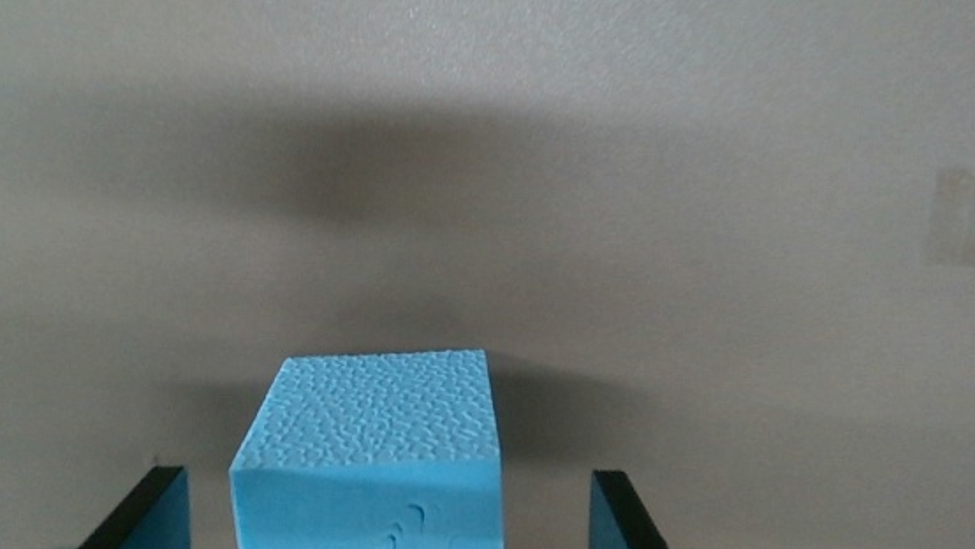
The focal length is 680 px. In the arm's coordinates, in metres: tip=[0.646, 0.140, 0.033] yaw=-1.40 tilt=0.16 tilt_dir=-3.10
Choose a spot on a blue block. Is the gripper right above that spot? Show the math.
Blue block: pixel (365, 472)
Going straight down, the gripper lands at: (392, 483)
Offset right in the image ≈ -0.003 m
Offset up in the image ≈ 0.019 m
Image right, in the arm's axes = (cos(yaw), sin(yaw)) = (cos(-1.40), sin(-1.40)) = (0.170, -0.985)
Image up, in the arm's axes = (-sin(yaw), cos(yaw)) = (0.985, 0.170)
Move = offset right × image right + offset up × image up = -0.003 × (0.170, -0.985) + 0.019 × (0.985, 0.170) = (0.018, 0.006) m
Goal = tip + move = (0.646, 0.140) + (0.018, 0.006) = (0.664, 0.146) m
Length of the move = √(0.018² + 0.006²) = 0.019 m
Lined up (within 0.02 m)? 0.019 < 0.02, so yes
